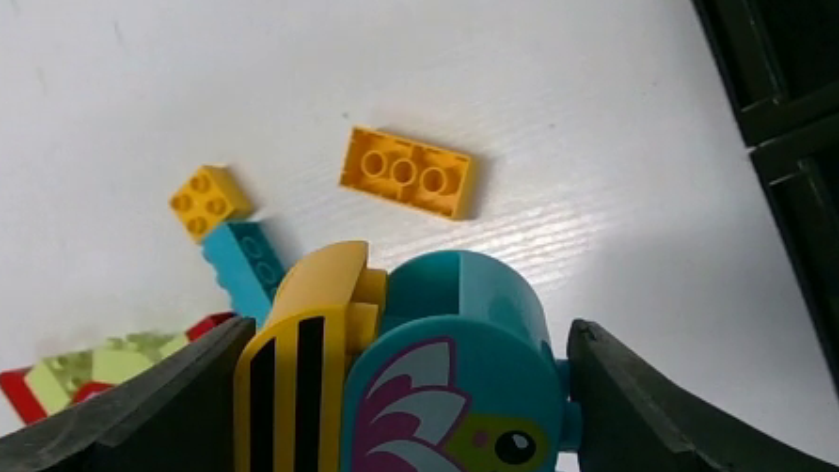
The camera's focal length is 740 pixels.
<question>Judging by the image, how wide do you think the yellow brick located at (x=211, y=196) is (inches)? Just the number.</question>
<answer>1.4</answer>
